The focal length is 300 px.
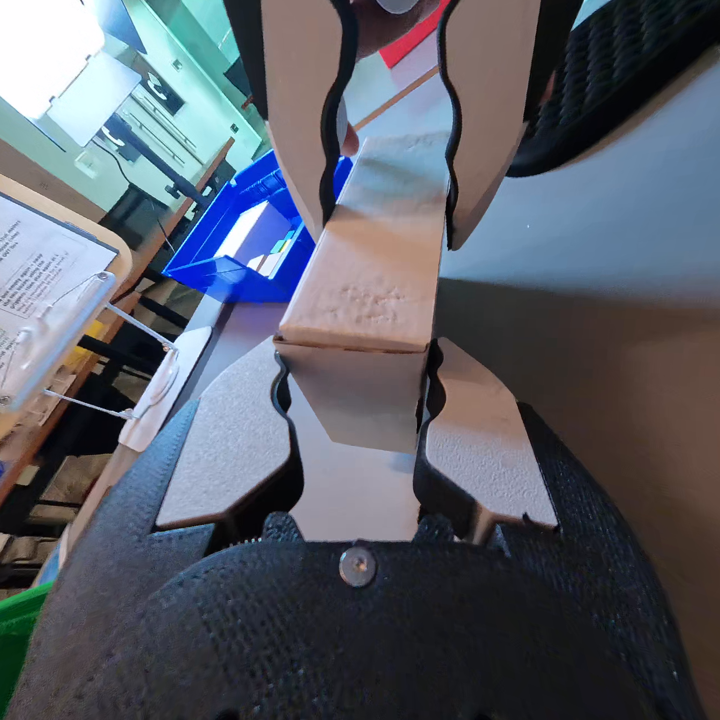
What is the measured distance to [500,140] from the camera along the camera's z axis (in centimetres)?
11.0

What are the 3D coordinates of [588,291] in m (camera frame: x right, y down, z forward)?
(0.135, -0.041, 0.178)

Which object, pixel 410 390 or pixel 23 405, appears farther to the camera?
pixel 23 405

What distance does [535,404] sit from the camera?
16.7 centimetres

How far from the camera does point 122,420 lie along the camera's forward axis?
5.677 ft

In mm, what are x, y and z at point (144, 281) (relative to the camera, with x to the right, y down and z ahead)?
(-2198, -802, 3082)

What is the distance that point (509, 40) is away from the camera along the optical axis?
92 millimetres

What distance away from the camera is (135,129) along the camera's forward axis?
13.608ft

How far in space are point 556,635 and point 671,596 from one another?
0.12 m

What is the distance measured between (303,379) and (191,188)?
839 mm

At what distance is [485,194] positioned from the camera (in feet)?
0.41

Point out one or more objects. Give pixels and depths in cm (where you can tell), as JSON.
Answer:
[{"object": "clear sign holder", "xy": [39, 311]}, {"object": "blue bin", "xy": [218, 269]}, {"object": "grey table", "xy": [584, 233], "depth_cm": 19.7}, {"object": "closed white mailer box", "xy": [370, 280], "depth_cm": 10.9}]

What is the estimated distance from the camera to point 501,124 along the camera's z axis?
10.7 centimetres

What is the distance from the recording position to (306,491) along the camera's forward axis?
0.23m

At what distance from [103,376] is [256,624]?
5.988 feet

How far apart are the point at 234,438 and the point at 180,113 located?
642.1 cm

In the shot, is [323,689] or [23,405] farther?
[23,405]

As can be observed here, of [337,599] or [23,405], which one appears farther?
[23,405]
